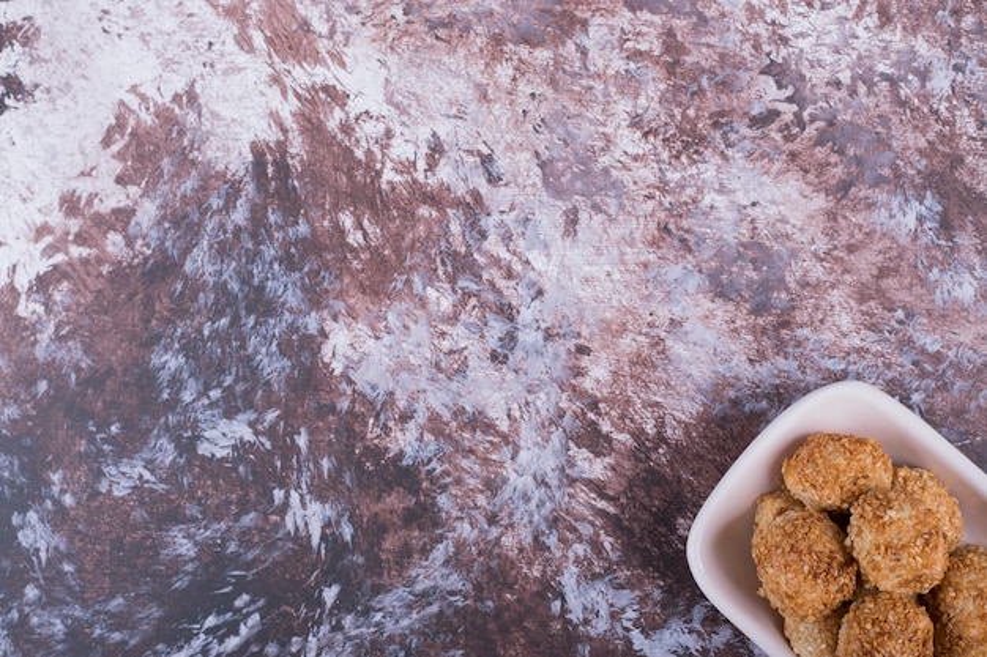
Input: Give me the depth of the round cookie near (836, 470). (in millimeters) Leave out the unit.
Output: 463
Input: Longest visible extent of the round cookie near (836, 470)? (in millimeters) Leave out the unit.
Output: 40
